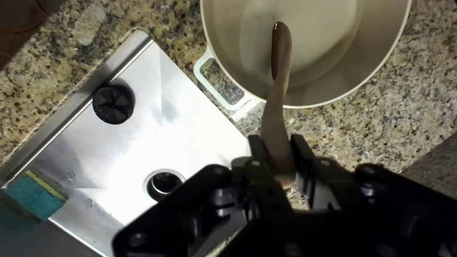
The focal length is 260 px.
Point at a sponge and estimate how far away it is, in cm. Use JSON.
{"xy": [36, 195], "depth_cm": 61.1}
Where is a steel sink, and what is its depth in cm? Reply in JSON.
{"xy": [142, 117], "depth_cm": 59.6}
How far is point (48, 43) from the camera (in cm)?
38.6
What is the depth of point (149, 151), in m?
0.627
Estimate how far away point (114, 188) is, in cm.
65.3
